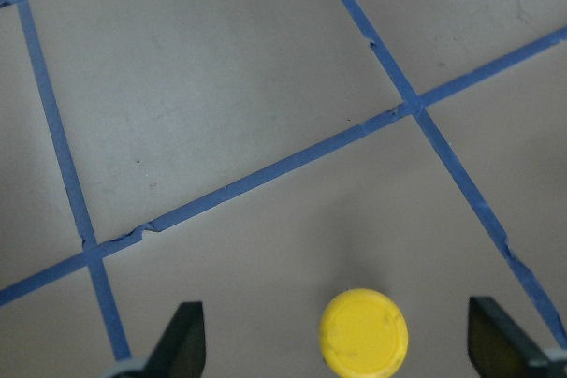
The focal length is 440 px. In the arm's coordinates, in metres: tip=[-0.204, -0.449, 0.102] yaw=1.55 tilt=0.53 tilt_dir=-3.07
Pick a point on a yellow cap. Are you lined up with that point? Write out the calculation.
Yellow cap: at (362, 324)
Going straight down, the gripper lands at: (333, 316)
Offset right in the image ≈ 0.013 m
Offset up in the image ≈ -0.003 m
Image right, in the arm's axes = (cos(yaw), sin(yaw)) = (cos(1.55), sin(1.55)) = (0.021, 1.000)
Image up, in the arm's axes = (-sin(yaw), cos(yaw)) = (-1.000, 0.021)
Move = offset right × image right + offset up × image up = 0.013 × (0.021, 1.000) + (-0.003) × (-1.000, 0.021) = (0.003, 0.013) m
Goal = tip + move = (-0.204, -0.449) + (0.003, 0.013) = (-0.201, -0.436) m
Distance to move = √(0.003² + 0.013²) = 0.013 m
Lined up (within 0.02 m)? 0.013 < 0.02, so yes
